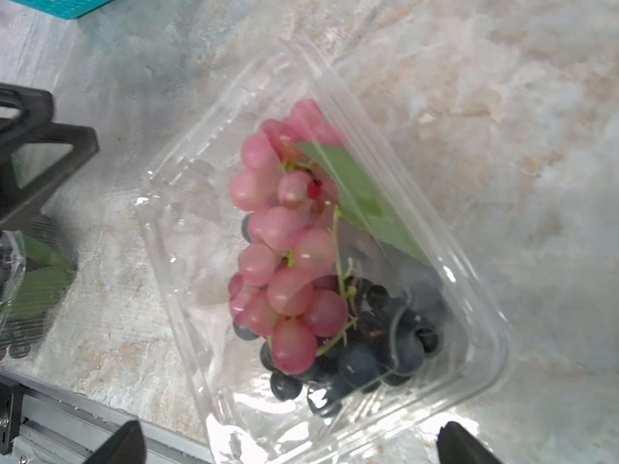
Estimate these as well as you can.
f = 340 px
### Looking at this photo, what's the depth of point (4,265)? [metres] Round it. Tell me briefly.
Point (4,265) lies at roughly 0.33 metres from the camera.

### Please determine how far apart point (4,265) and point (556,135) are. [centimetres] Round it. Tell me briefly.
The actual distance between point (4,265) and point (556,135) is close to 48 centimetres.

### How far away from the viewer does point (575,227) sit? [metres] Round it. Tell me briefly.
The estimated depth of point (575,227) from the camera is 0.19 metres.

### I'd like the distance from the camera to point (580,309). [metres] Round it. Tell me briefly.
In this image, the depth of point (580,309) is roughly 0.18 metres.

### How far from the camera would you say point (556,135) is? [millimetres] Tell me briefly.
Point (556,135) is at a depth of 200 millimetres.

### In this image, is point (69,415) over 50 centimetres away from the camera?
No

